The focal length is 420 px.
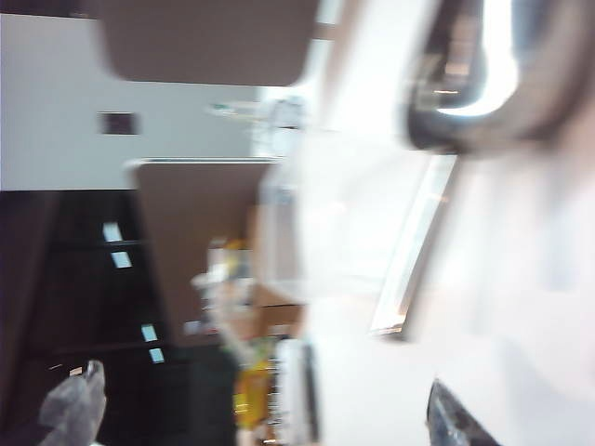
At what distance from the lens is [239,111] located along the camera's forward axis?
149.6 cm

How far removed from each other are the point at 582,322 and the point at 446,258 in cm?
12.1

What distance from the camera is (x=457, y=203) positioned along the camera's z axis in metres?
0.301

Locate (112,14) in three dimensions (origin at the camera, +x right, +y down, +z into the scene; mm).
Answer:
(-253, -275, 563)

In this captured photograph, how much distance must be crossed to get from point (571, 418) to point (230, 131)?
238.2cm

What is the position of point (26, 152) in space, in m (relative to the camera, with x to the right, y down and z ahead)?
(-1.522, -0.379, 2.339)

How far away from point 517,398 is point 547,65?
17.5 cm

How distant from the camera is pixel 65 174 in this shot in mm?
2401

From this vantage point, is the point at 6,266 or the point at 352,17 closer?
the point at 352,17

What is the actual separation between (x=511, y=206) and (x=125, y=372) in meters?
3.965

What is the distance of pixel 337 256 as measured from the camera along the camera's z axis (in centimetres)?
59.4

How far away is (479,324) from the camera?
0.272 metres

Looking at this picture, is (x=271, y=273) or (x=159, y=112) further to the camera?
(x=159, y=112)

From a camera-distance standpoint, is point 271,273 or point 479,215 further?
point 271,273

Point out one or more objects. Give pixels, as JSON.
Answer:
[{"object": "scoop", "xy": [475, 73]}]

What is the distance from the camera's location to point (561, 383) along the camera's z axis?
8.07 inches

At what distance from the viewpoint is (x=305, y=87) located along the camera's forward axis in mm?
822

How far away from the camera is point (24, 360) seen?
345.1cm
